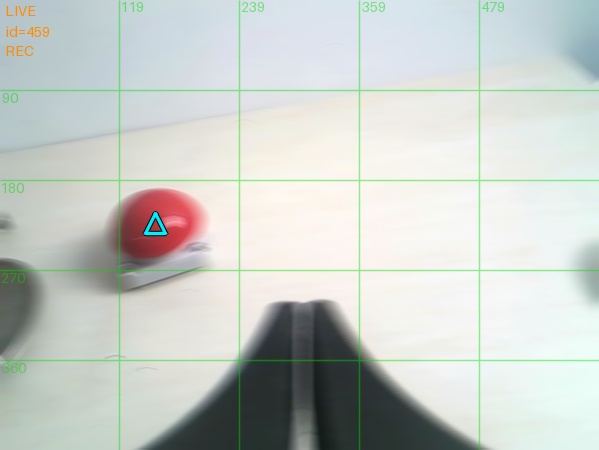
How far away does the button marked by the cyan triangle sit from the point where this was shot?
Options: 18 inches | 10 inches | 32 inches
18 inches
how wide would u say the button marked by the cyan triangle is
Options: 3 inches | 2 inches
3 inches
